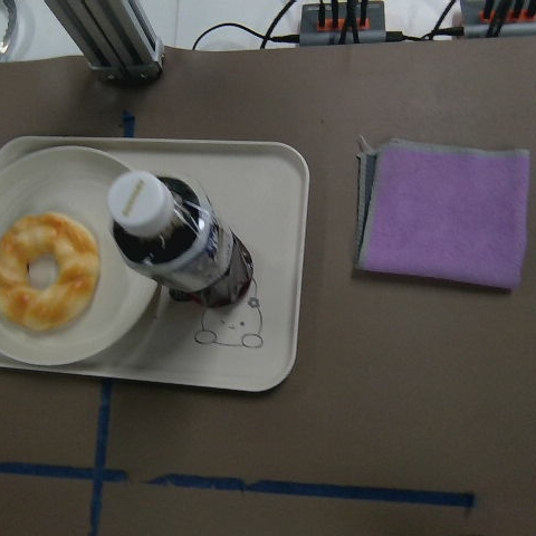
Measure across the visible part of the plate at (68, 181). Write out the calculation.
True size ≈ 19.6 cm
Edges: (24, 157), (73, 361)
Size in pixels = √((73 − 24)² + (361 − 157)²) = 210 px
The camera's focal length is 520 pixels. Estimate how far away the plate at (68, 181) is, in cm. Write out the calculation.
Distance = focal length × true size / size in pixels = 520 × 19.6 / 210 = 48.5 cm
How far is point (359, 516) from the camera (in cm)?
40.7
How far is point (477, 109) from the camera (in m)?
0.46
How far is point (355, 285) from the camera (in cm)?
44.3
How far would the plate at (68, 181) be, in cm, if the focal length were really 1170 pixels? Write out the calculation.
Distance = focal length × true size / size in pixels = 1170 × 19.6 / 210 = 109.2 cm
